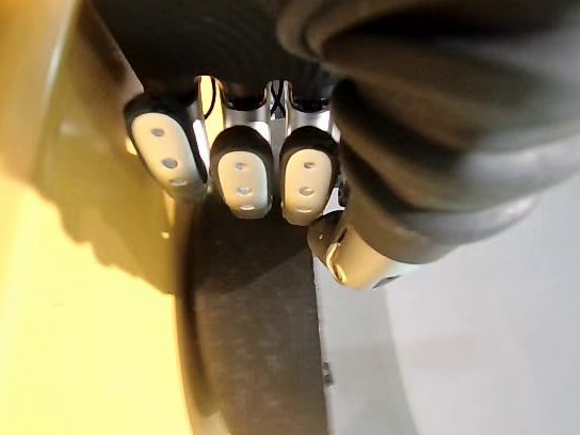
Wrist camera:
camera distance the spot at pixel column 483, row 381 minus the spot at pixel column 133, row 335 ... 40.4 centimeters
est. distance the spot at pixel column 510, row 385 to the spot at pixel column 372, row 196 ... 62.4 centimeters
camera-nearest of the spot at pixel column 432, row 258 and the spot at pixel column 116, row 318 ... the spot at pixel column 432, row 258
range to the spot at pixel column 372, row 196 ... 6.1 centimeters
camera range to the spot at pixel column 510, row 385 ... 50.8 centimeters
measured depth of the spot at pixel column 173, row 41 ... 7.0 centimeters
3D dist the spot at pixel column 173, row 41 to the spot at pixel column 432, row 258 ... 7.1 centimeters
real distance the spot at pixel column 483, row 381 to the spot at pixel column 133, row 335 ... 59.3 centimeters
